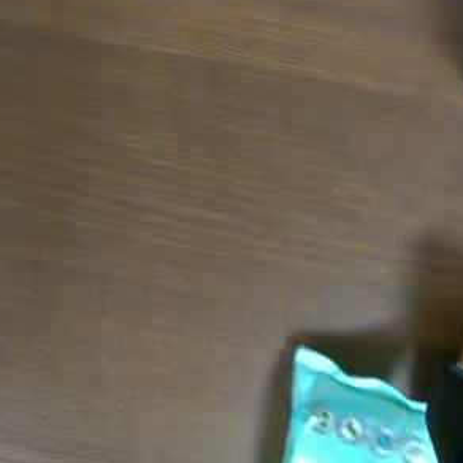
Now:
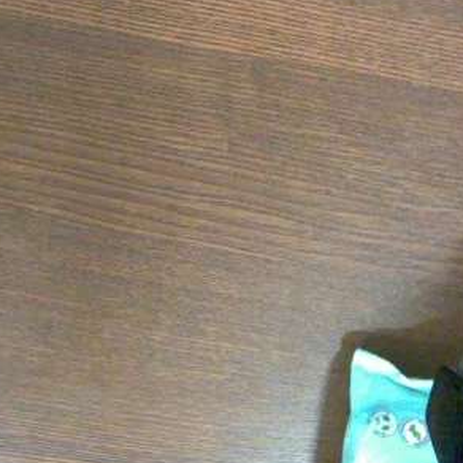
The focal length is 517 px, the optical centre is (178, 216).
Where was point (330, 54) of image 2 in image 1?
[278, 59]
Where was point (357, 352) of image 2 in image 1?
[300, 350]
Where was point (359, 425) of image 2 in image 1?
[299, 422]
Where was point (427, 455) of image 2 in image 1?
[363, 452]
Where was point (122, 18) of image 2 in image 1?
[81, 21]
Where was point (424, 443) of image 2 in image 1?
[360, 440]
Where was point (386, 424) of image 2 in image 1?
[324, 421]
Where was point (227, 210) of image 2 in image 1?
[176, 206]
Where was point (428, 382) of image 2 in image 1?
[371, 381]
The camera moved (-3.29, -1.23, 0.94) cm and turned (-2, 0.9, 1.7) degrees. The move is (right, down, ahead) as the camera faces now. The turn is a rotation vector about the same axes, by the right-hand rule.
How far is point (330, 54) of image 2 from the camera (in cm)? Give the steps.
Match in image 1: (278, 59)
Lens distortion: small
Corrected for the turn = (278, 59) rotated by (2, -0.9, -1.7) degrees = (266, 37)
Disparity in x = 266 - 330 = -64 px
Pixels from centre = 266 - 178 = 88 px
Depth = (focal length · move right - pixels from centre · move ahead) / disparity = (517 · (-3.29) - 88 · 0.94) / (-64) = (-1700.93 - 82.72) / (-64) = -1783.65 / (-64) = 27.9 cm
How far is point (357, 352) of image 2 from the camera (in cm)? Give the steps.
Match in image 1: (300, 350)
Lens distortion: small
Corrected for the turn = (300, 350) rotated by (2, -0.9, -1.7) degrees = (294, 327)
Disparity in x = 294 - 357 = -63 px
Pixels from centre = 294 - 178 = 116 px
Depth = (focal length · move right - pixels from centre · move ahead) / disparity = (517 · (-3.29) - 116 · 0.94) / (-63) = (-1700.93 - 109.04) / (-63) = -1809.97 / (-63) = 28.7 cm
